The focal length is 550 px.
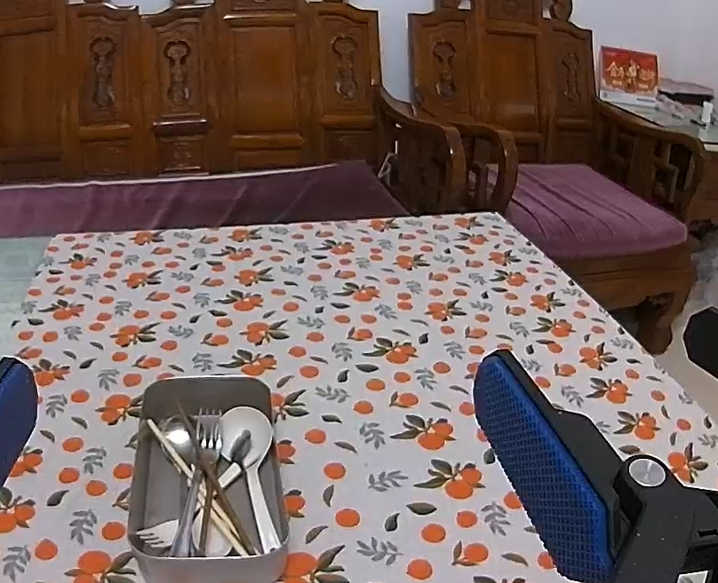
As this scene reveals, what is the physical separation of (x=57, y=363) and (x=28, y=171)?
1.054 m

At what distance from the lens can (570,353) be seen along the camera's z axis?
2.255 ft

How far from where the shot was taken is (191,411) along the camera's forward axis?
535 millimetres

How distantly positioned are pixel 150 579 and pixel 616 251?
1222 millimetres

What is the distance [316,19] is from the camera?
1.441 metres

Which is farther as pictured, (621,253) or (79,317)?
(621,253)

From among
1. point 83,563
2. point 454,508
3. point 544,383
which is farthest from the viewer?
point 544,383

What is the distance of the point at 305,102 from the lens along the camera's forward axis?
4.923 feet

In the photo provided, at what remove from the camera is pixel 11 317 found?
0.644 meters

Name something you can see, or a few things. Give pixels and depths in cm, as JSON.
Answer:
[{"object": "metal tray", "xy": [210, 566], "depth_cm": 35.7}, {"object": "carved wooden bench", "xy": [81, 82], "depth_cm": 131.9}]

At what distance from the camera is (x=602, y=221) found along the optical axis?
1273mm

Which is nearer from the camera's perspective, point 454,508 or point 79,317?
point 454,508

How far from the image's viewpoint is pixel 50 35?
1252mm

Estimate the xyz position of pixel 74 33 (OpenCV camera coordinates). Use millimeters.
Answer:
(-797, -727, 1271)

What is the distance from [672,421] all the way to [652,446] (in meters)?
0.057

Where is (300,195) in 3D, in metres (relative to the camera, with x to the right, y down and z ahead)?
(-0.144, -0.239, 1.347)

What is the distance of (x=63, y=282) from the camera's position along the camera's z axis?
0.728 metres

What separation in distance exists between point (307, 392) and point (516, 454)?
50.8 centimetres
